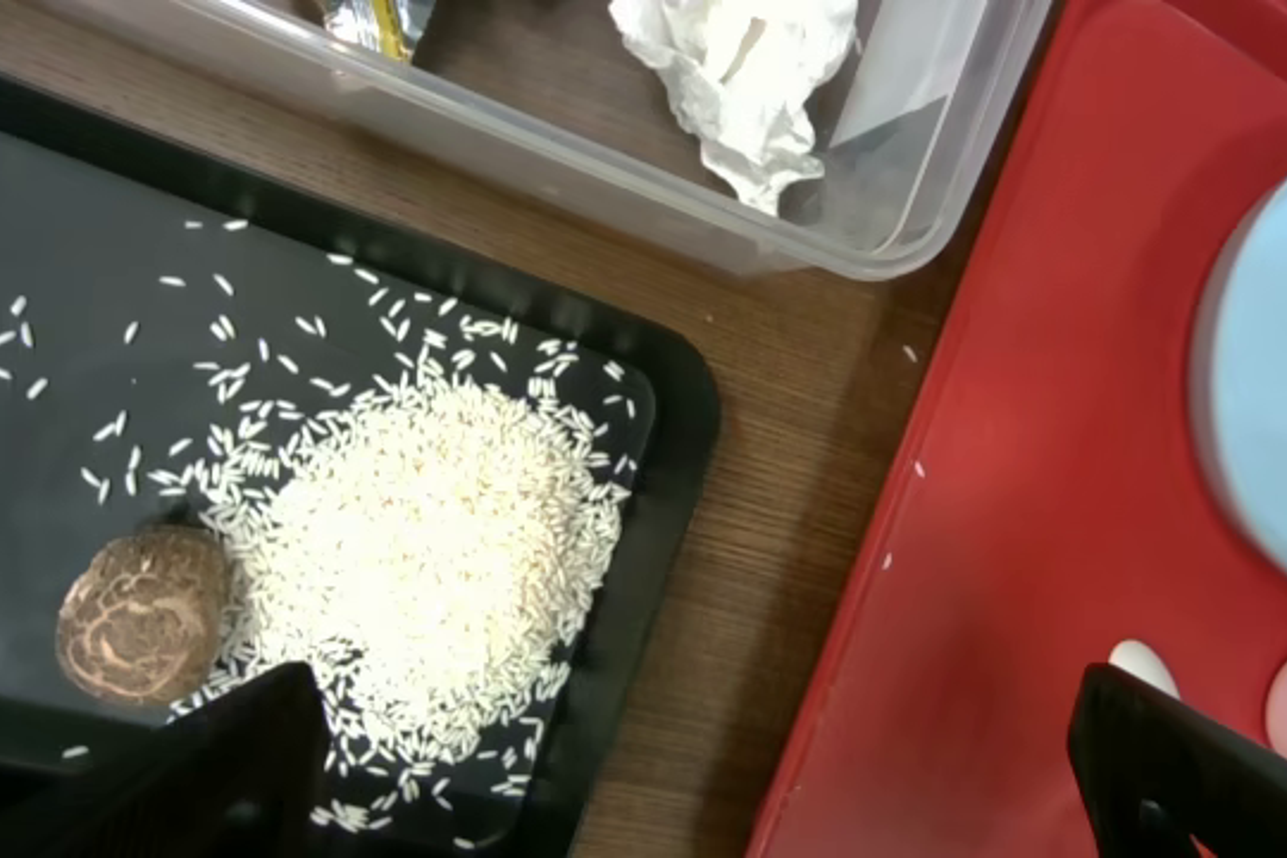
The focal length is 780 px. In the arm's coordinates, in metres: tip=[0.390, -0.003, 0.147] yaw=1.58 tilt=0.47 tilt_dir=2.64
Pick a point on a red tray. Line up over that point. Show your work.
Red tray: at (1054, 549)
Going straight down, the gripper lands at: (584, 511)
Error right in the picture ≈ 0.177 m
Error up in the picture ≈ -0.020 m
Picture right, in the arm's axes = (cos(yaw), sin(yaw)) = (cos(1.58), sin(1.58)) = (-0.009, 1.000)
Picture up, in the arm's axes = (-sin(yaw), cos(yaw)) = (-1.000, -0.009)
Move = error right * picture right + error up * picture up = 0.177 * (-0.009, 1.000) + (-0.020) * (-1.000, -0.009) = (0.018, 0.177) m
New position = tip + move = (0.390, -0.003) + (0.018, 0.177) = (0.408, 0.174) m
Length of the move = sqrt(0.018^2 + 0.177^2) = 0.178 m
Lined up to begin with (within 0.02 m)? 0.178 >= 0.02, so no
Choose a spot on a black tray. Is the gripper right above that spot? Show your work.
Black tray: at (27, 527)
Going straight down, the gripper lands at: (584, 511)
Error right in the picture ≈ -0.151 m
Error up in the picture ≈ -0.001 m
Picture right, in the arm's axes = (cos(yaw), sin(yaw)) = (cos(1.58), sin(1.58)) = (-0.009, 1.000)
Picture up, in the arm's axes = (-sin(yaw), cos(yaw)) = (-1.000, -0.009)
Move = error right * picture right + error up * picture up = -0.151 * (-0.009, 1.000) + (-0.001) * (-1.000, -0.009) = (0.002, -0.151) m
New position = tip + move = (0.390, -0.003) + (0.002, -0.151) = (0.392, -0.154) m
Length of the move = sqrt(0.002^2 + (-0.151)^2) = 0.151 m
Lined up (within 0.02 m)? 0.151 >= 0.02, so no
